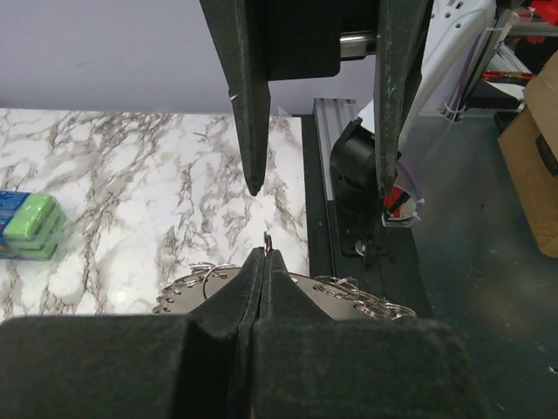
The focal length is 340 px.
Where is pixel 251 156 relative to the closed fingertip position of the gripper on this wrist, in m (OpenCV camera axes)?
(-0.005, -0.041, -0.013)

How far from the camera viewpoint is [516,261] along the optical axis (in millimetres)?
506

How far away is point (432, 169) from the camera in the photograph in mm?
630

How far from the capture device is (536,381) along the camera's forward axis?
1.307 feet

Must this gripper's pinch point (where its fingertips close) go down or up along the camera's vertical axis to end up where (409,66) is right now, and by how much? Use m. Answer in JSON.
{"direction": "up", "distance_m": 0.074}

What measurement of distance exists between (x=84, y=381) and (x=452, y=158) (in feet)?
2.368

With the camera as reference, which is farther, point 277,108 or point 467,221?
point 277,108

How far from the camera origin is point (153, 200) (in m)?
0.559

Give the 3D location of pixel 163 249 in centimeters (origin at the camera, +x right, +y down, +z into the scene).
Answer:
(-17.2, 5.2, 49.8)

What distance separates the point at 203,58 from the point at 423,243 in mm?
534

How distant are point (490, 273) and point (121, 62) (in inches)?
29.95

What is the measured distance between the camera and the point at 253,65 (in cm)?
13.9

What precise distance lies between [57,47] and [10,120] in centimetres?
17.5

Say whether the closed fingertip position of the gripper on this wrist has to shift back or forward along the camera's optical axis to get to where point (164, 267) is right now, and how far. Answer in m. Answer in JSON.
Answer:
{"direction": "forward", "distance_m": 0.330}

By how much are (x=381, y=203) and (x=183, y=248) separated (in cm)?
30.9

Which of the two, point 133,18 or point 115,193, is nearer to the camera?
point 115,193

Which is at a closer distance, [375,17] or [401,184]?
[375,17]

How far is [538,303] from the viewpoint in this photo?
0.463m

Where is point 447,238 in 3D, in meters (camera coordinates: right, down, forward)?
(0.259, 0.039, 0.529)

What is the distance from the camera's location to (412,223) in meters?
0.545

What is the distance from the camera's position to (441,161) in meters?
0.645

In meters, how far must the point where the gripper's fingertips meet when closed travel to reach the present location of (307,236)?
0.378

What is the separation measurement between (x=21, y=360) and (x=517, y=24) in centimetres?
138.8

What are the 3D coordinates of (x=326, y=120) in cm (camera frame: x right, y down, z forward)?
(9.5, -19.8, 72.1)

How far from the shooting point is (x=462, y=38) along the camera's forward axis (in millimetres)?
396

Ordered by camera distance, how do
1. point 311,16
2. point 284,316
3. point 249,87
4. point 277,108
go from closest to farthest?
point 284,316 → point 249,87 → point 311,16 → point 277,108

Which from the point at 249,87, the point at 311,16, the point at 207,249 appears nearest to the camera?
the point at 249,87
